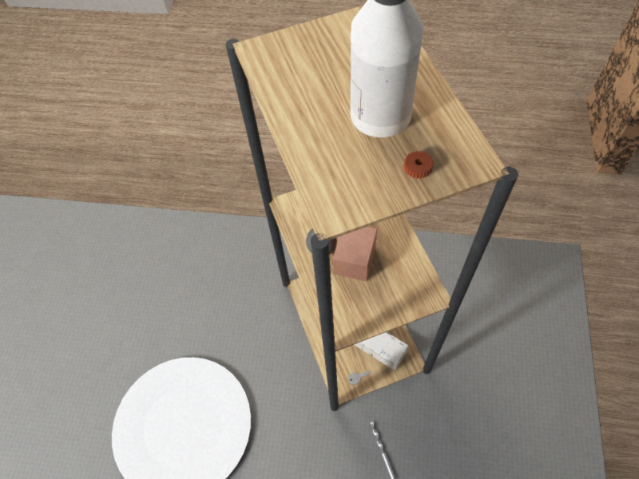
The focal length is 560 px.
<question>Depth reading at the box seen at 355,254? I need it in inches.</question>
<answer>30.3</answer>
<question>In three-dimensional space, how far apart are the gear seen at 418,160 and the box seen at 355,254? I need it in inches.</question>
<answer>10.8</answer>
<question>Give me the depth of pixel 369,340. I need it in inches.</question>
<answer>40.9</answer>
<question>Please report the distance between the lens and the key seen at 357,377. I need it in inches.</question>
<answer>41.0</answer>
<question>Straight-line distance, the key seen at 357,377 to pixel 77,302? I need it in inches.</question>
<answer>23.3</answer>
